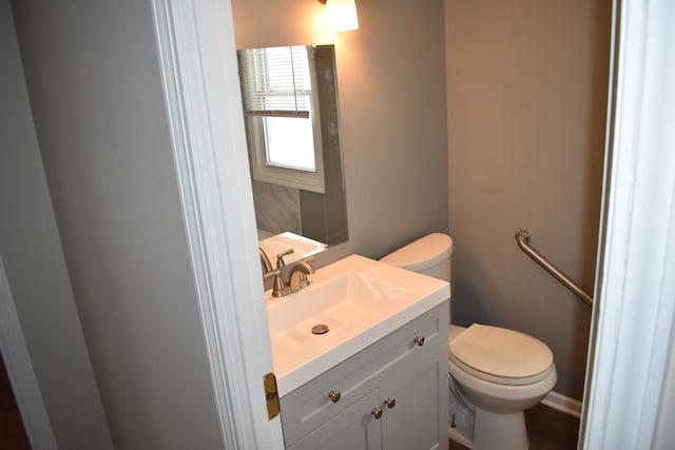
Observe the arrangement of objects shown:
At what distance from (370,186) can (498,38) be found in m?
0.81

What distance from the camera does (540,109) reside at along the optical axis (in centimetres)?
206

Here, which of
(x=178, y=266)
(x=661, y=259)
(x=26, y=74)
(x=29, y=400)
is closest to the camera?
(x=661, y=259)

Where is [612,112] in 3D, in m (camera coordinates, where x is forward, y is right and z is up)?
(0.52, 0.28, 0.12)

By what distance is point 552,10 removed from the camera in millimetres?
1929

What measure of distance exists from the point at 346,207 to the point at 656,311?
1.52 metres

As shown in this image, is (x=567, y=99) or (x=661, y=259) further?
(x=567, y=99)

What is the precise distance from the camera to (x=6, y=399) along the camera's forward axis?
259cm

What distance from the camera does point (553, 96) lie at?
2014mm

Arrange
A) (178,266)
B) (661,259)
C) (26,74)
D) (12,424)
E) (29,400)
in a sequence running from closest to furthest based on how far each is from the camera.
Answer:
(661,259) < (178,266) < (26,74) < (29,400) < (12,424)

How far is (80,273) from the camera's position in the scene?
1.69 metres

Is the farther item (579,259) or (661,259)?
(579,259)

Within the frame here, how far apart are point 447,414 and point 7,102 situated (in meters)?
1.90

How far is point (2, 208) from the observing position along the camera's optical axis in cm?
166

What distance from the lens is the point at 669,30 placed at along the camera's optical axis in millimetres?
465

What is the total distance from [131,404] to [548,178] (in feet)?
5.91

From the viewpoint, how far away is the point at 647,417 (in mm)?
576

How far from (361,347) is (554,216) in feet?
3.74

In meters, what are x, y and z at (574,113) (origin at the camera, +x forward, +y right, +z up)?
(1.97, 0.92, 0.44)

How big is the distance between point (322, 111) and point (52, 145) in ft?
2.93

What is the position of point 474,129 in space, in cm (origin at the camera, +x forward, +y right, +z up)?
(230, 62, 44)

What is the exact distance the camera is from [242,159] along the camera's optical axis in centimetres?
90

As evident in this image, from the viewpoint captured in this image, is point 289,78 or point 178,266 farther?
point 289,78
